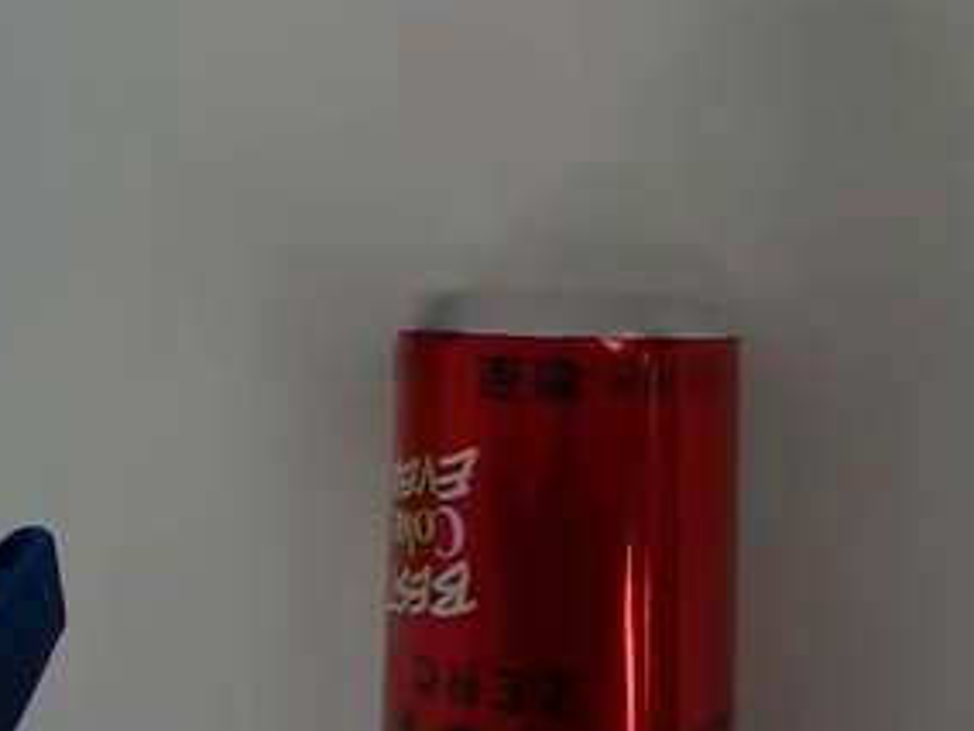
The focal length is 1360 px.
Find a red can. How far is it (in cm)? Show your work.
Position in the image: (560, 616)
Opposite edges: (385, 696), (731, 702)
Size in the image = √((731 - 385)² + (702 - 696)²) = 346 px
Actual size ≈ 4.9 cm
Distance = focal length · actual size / size in the image = 1360 · 4.9 / 346 = 19.3 cm
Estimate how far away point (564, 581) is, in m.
0.180
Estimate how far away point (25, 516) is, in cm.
27.7
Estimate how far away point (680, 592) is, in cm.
18.6
